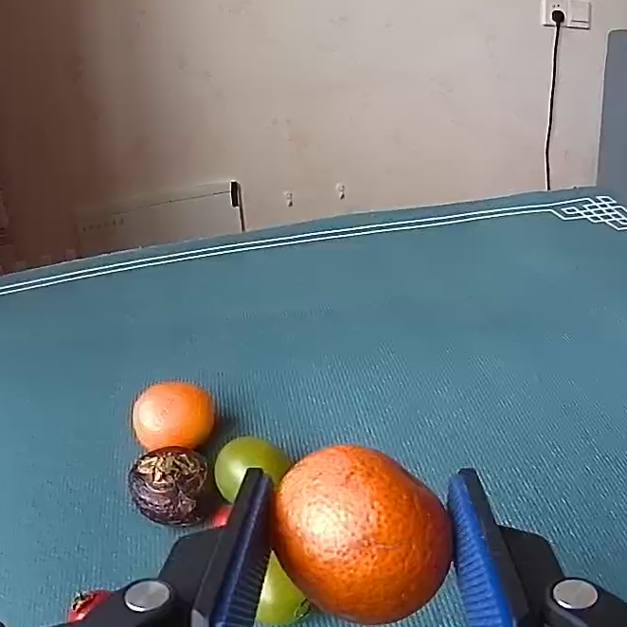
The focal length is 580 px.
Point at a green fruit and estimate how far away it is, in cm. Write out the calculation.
Pixel: (244, 453)
Edges: (214, 477), (281, 451)
Apparent size = √((281 − 214)² + (477 − 451)²) = 72 px
Physical size ≈ 3.2 cm
Distance = focal length × physical size / apparent size = 580 × 3.2 / 72 = 25.8 cm
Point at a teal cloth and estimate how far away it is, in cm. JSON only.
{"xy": [544, 341], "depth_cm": 36.4}
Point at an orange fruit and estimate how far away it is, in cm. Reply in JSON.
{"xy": [360, 533], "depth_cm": 9.6}
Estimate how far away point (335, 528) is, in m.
0.097
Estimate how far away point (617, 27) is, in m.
1.462
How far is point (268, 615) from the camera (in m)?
0.199
